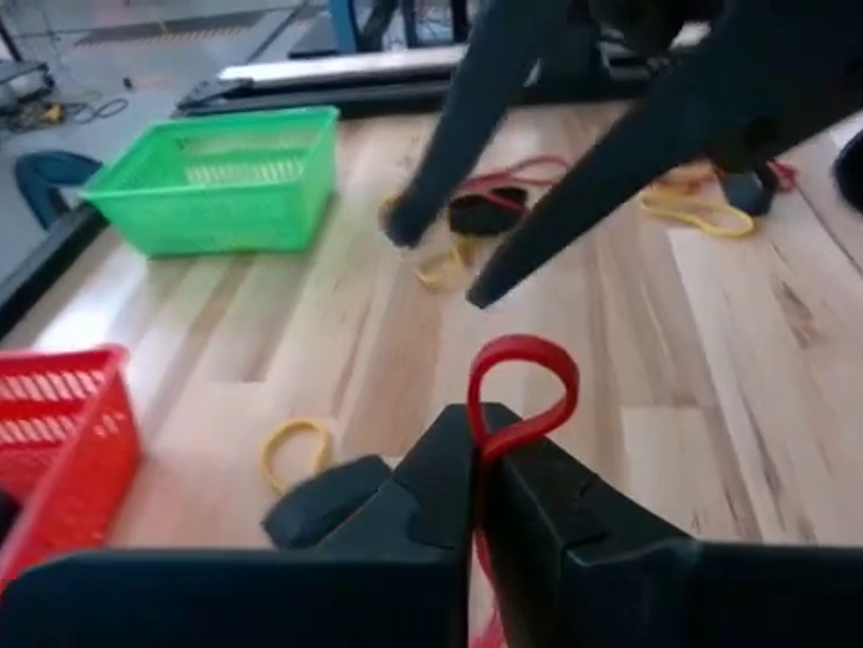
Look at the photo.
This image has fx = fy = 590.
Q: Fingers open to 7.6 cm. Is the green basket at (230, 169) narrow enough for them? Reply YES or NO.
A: NO.
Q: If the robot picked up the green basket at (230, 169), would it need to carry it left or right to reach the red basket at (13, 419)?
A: left
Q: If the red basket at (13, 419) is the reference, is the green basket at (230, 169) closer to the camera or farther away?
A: farther
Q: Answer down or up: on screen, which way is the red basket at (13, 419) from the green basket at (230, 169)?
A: down
